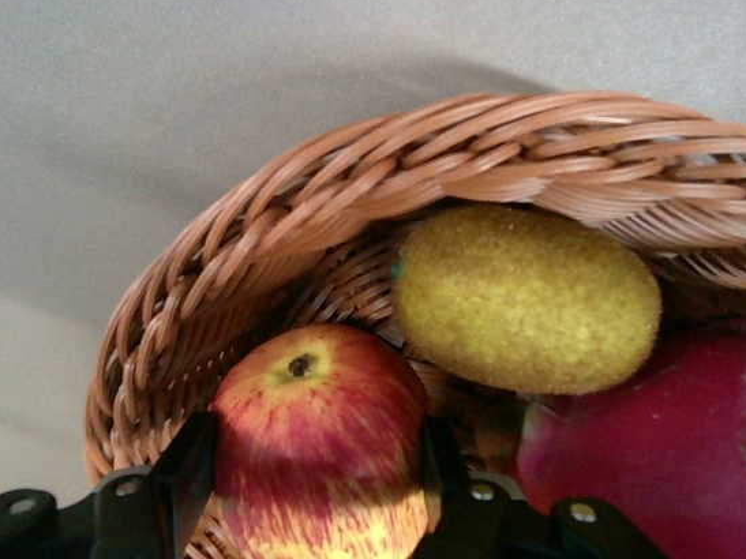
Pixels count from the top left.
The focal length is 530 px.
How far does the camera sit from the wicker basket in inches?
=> 4.7in
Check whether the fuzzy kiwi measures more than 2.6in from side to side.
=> nope
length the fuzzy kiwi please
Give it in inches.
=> 2.5in
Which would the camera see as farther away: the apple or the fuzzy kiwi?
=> the apple
